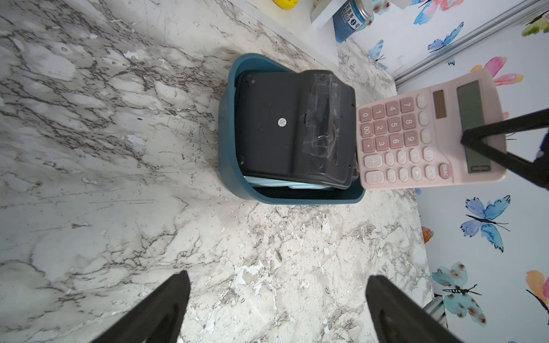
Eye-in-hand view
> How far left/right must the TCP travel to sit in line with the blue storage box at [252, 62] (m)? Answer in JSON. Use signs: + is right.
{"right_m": -0.028}
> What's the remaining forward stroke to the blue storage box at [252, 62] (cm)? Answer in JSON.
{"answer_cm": 18.9}
